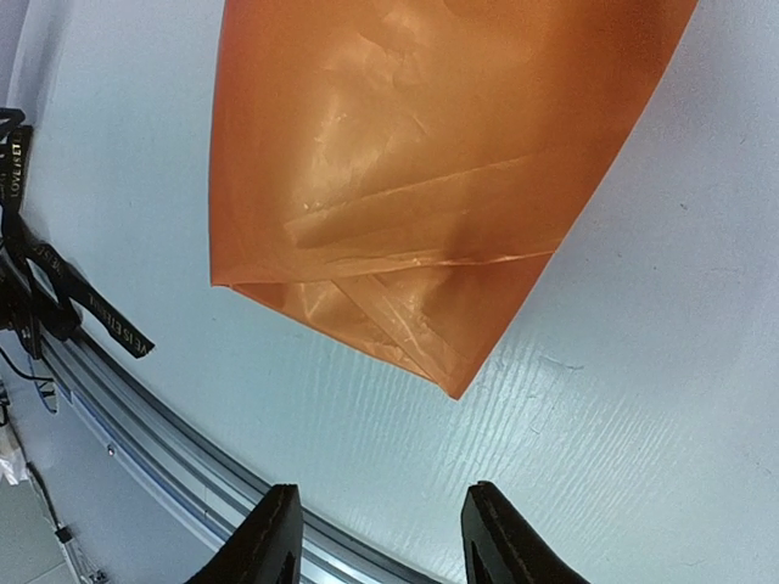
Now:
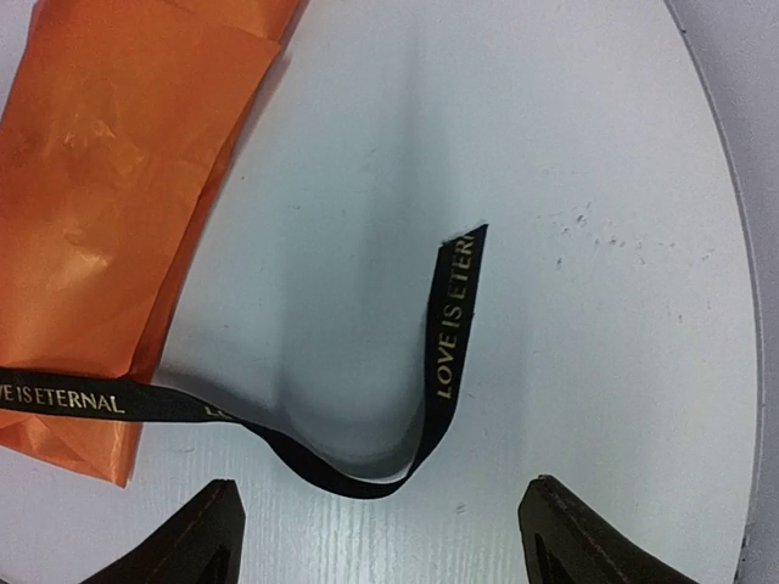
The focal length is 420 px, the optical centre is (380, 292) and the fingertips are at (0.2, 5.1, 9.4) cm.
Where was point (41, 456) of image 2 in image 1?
[319, 326]
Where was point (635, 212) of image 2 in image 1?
out of view
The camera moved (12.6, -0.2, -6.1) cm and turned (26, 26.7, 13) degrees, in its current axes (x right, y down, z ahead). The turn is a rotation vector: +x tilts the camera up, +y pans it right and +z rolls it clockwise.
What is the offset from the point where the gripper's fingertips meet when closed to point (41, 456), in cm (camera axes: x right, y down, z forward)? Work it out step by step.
Match in image 1: (319, 326)
Lens distortion: too large to triangulate
Depth ≈ 19.3 cm
Right of the camera ≈ -21.6 cm
Down from the camera ≈ 10.5 cm
Offset = (right, down, depth) - fingertips = (-21.6, 10.5, 19.3) - (0.2, 5.1, 9.4) = (-21.8, 5.4, 9.9) cm
Between the fingers? no
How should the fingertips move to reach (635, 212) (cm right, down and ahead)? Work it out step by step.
Match in image 1: out of view, so can't triangulate
Depth ≈ 23.8 cm
Right of the camera ≈ 16.8 cm
Down from the camera ≈ -5.3 cm
Offset = (right, down, depth) - fingertips = (16.8, -5.3, 23.8) - (0.2, 5.1, 9.4) = (16.6, -10.4, 14.4) cm
Between the fingers? no
